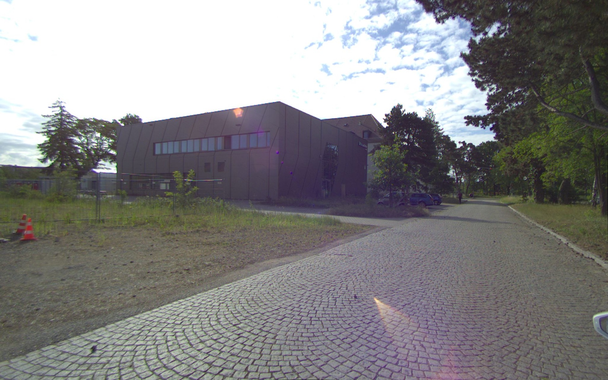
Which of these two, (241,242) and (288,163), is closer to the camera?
(241,242)

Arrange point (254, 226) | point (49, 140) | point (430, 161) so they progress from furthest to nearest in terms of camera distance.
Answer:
point (49, 140), point (430, 161), point (254, 226)

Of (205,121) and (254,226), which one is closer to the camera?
(254,226)

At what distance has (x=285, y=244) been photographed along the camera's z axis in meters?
8.46

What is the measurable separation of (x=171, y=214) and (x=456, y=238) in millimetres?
11554

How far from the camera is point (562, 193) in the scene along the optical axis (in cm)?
3244

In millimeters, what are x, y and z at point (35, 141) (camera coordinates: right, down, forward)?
(-68704, -12419, 79248)

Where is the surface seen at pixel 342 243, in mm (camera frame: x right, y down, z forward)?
(965, 1325, 8416)

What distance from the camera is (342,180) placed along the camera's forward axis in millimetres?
47362

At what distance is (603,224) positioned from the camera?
444 inches

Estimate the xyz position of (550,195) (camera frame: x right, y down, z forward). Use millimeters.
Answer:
(30727, 447, 39287)

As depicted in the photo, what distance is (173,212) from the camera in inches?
590

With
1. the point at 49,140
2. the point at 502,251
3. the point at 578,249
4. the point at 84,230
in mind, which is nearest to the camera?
the point at 502,251

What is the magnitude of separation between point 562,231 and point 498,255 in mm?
6267

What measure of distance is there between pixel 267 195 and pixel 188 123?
58.9 feet

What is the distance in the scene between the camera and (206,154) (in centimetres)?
3743

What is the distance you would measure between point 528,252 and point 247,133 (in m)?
30.1

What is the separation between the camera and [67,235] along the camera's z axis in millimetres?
8489

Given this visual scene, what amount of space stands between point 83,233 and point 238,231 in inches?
171

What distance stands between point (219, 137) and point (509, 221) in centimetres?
2991

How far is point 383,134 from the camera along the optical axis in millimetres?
63638

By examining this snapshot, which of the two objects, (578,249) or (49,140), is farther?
(49,140)

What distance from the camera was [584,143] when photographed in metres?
17.3
